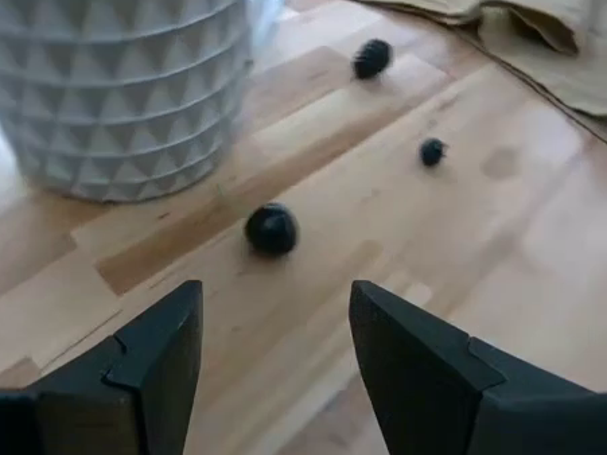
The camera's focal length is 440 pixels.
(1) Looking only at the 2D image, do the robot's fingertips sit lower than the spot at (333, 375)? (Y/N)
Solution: N.
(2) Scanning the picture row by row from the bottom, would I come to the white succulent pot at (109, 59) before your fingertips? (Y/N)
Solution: N.
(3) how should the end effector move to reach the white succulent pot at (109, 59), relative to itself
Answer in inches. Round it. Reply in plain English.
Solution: Move 2 inches to the left, 2 inches up and 3 inches forward.
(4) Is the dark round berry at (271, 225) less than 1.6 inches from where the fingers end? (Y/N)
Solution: N
